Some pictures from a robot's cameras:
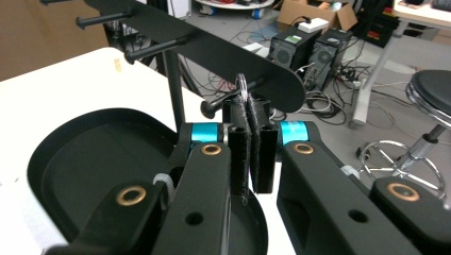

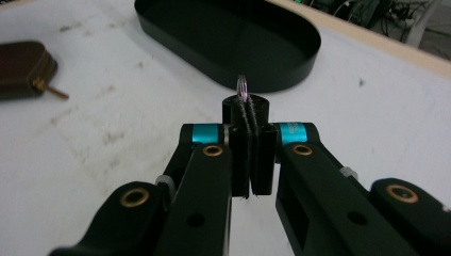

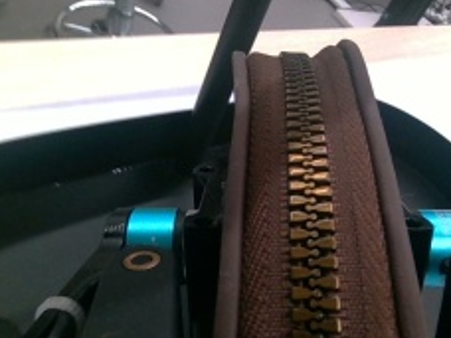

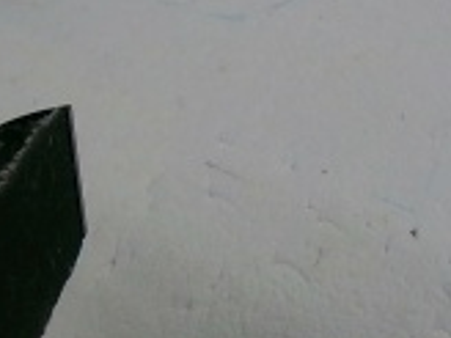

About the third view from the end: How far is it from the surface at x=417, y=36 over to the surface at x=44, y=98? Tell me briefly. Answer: ~1.74 m
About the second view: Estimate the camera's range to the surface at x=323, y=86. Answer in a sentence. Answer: The depth is 0.27 m.
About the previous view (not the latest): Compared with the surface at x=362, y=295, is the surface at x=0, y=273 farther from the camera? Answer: yes
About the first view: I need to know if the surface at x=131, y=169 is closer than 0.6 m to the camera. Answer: yes
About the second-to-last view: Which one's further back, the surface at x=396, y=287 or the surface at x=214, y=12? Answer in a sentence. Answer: It's the surface at x=214, y=12.
